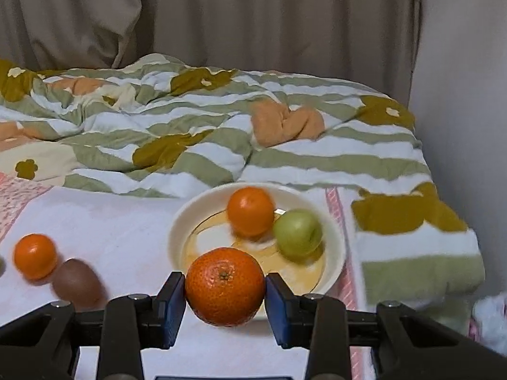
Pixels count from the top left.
[request] The green fruit located at (298, 231): how wide, in centimetres? Number only.
[reply] 5.2
[request] From the green fruit located at (298, 231), how far is the white plastic bag located at (502, 315), in centimetres? Number only.
[reply] 59.0
